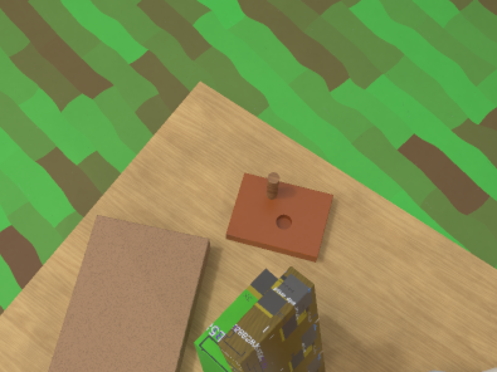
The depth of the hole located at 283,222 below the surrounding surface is 0.010 metres.
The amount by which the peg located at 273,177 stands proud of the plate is 0.042 metres.
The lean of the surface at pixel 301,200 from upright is 90°.
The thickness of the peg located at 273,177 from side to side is 0.012 metres.
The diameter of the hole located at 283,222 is 0.017 metres.
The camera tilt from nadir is 24°.
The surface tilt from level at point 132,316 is 0°.
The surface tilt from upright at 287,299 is 80°.
